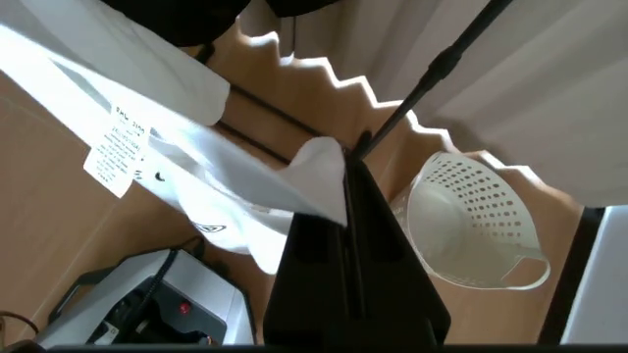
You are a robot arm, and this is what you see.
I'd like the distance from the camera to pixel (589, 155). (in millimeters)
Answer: about 1059 millimeters
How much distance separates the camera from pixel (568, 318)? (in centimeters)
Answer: about 118.6 centimeters
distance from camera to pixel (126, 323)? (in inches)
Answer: about 35.6 inches
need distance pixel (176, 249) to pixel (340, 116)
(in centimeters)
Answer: about 82.1 centimeters
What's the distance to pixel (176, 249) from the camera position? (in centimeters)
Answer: about 95.3 centimeters
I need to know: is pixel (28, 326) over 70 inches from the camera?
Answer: no
